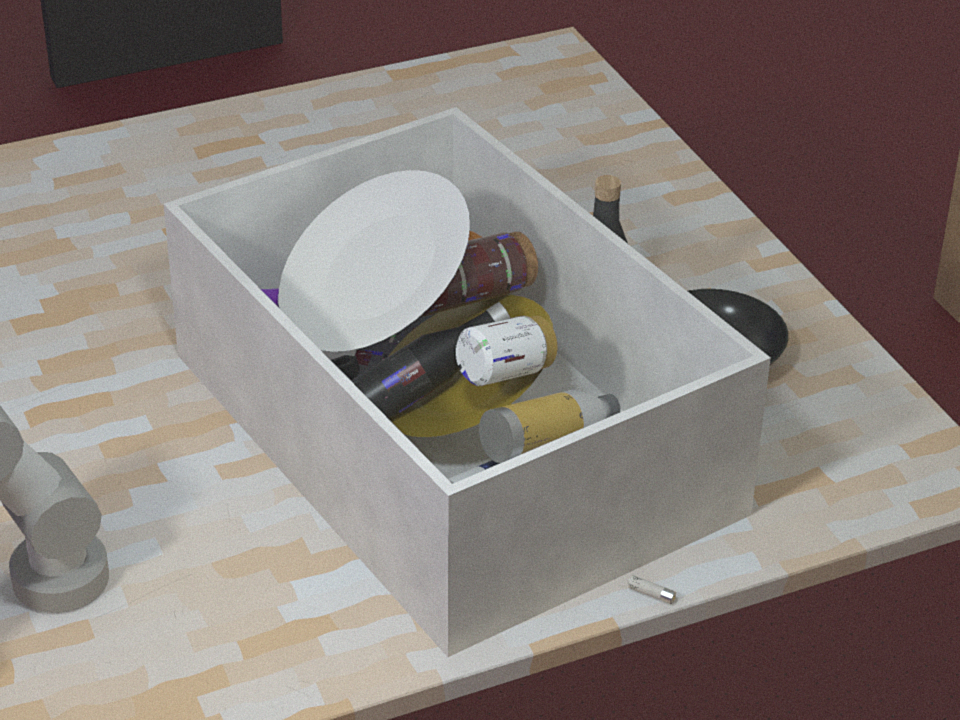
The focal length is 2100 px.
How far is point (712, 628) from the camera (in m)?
3.076
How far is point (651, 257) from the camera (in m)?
2.718
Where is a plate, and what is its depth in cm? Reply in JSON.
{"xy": [375, 259], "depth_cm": 240.3}
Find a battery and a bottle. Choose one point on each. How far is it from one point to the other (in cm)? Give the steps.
Battery: at (652, 589), depth ≈ 221.3 cm
Bottle: at (541, 422), depth ≈ 225.3 cm
Gap in the image plane ≈ 20.9 cm
Depth gap = 225.3 - 221.3 = 4.0 cm
Straight-line distance = sqrt(gap in the image plane^2 + depth gap^2) = sqrt(20.9^2 + 4.0^2) = 21.3 cm
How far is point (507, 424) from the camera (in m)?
2.232
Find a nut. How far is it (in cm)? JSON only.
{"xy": [347, 365], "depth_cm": 245.9}
